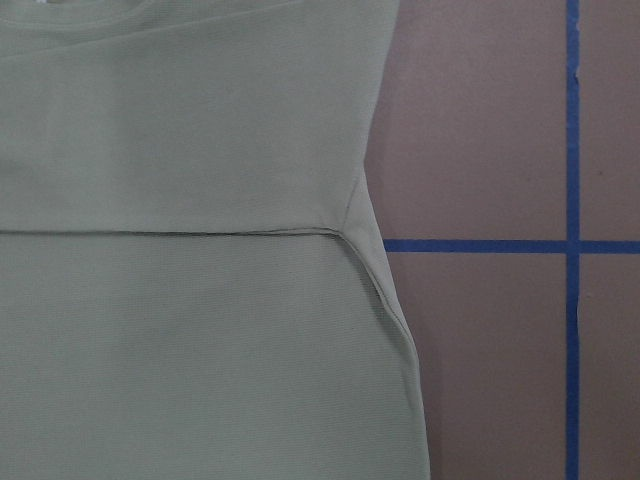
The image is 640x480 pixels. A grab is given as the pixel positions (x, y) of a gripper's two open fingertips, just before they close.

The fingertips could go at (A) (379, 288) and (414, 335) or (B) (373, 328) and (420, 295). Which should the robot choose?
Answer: B

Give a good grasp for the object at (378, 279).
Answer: [[358, 310], [420, 279]]

